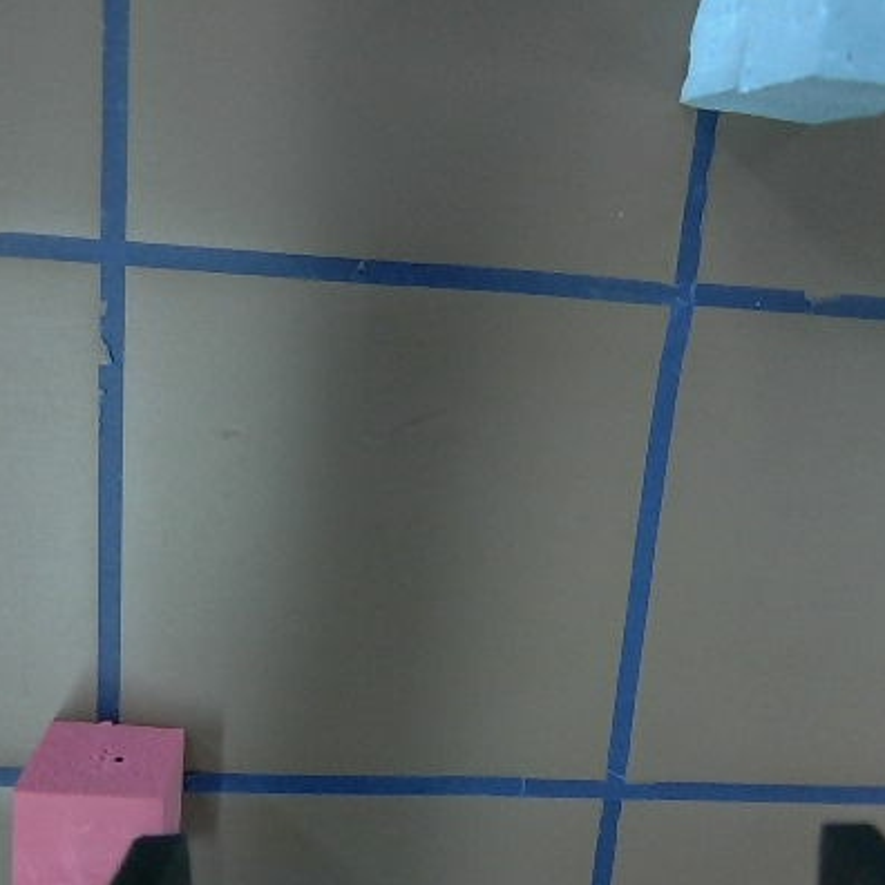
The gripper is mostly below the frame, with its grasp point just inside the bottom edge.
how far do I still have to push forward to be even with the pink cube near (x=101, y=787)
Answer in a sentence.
Depth-wise, along the approach, the pink cube near (x=101, y=787) lies in front of the fingers by 0.249 metres.
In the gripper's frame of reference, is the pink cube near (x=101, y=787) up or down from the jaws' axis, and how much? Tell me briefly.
You'd move 0.096 metres down.
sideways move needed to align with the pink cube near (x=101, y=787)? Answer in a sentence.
The arm's lateral step to align the jaws with the pink cube near (x=101, y=787) is 0.142 metres to the left.
